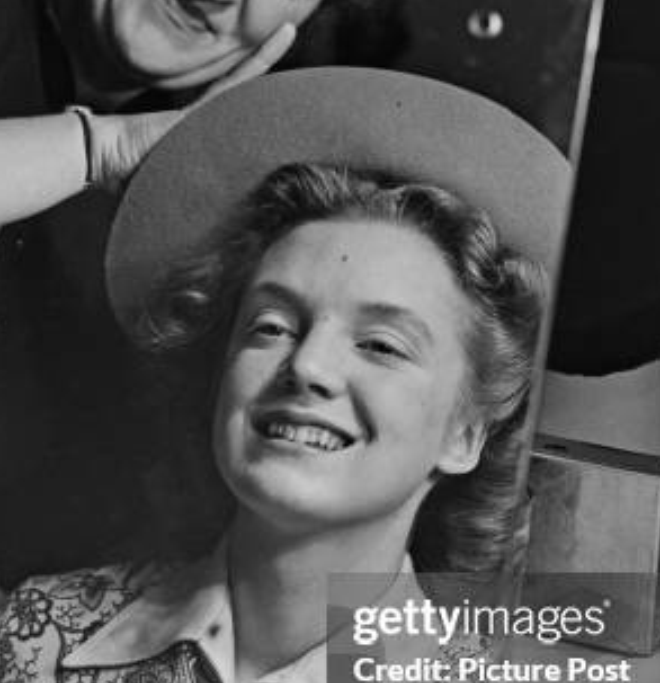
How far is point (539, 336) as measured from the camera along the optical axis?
1.25 metres

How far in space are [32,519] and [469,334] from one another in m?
0.33

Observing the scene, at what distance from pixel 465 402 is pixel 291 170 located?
190 millimetres

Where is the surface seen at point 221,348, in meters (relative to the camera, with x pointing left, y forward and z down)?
(0.07, 1.28, 0.00)

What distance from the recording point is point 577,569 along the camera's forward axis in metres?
1.71

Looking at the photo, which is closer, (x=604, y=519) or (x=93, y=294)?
(x=93, y=294)

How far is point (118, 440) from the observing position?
1.30 metres

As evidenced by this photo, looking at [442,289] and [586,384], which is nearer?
[442,289]

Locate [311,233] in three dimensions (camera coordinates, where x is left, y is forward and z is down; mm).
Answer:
(12, 1256, -71)

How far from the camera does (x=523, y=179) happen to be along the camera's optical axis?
1231 millimetres

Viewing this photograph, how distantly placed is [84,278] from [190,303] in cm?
7

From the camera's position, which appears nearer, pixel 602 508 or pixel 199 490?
pixel 199 490

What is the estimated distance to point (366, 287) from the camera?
4.10 ft

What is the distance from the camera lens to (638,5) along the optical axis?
1.46 metres

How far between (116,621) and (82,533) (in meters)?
0.07

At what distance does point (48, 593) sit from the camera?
1328 mm

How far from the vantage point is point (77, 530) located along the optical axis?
1.32m

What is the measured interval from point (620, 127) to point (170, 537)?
496mm

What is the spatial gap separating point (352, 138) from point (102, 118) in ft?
0.56

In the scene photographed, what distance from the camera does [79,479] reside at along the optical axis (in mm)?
1309

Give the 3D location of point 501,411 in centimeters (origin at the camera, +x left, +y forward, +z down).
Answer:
(-11, 126, 5)
